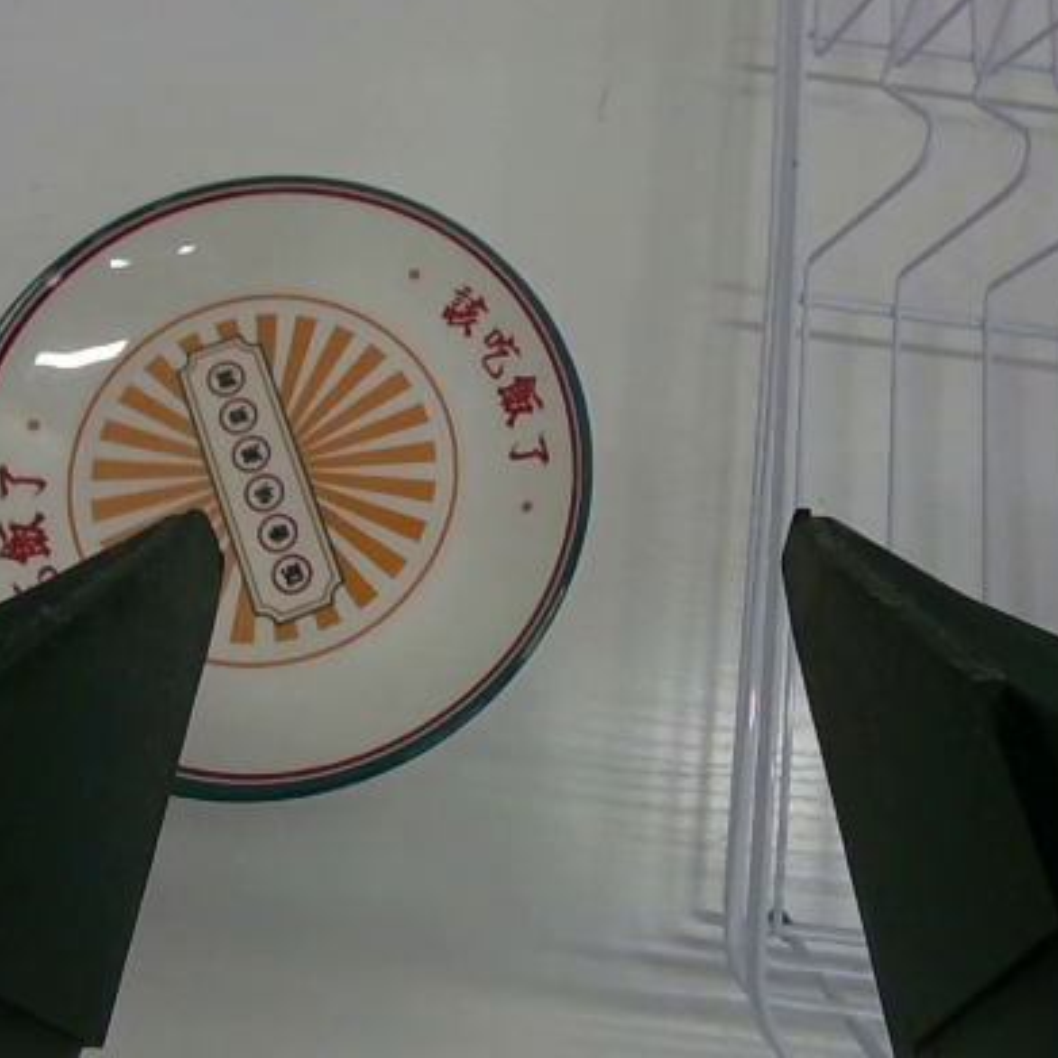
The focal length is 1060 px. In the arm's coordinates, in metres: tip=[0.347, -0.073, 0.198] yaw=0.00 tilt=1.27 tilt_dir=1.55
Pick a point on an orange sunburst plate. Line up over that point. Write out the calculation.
Orange sunburst plate: pixel (263, 483)
Where the gripper would land: (473, 707)
Gap right in the image ≈ -0.069 m
Gap up in the image ≈ 0.071 m
Image right, in the arm's axes = (cos(yaw), sin(yaw)) = (cos(0.00), sin(0.00)) = (1.000, 0.000)
Image up, in the arm's axes = (-sin(yaw), cos(yaw)) = (0.000, 1.000)
Move = gap right * image right + gap up * image up = -0.069 * (1.000, 0.000) + 0.071 * (0.000, 1.000) = (-0.069, 0.071) m
New position = tip + move = (0.347, -0.073) + (-0.069, 0.071) = (0.278, -0.002) m
Distance to move = sqrt((-0.069)^2 + 0.071^2) = 0.099 m
Lined up before the move (within 0.02 m)? 0.099 >= 0.02, so no
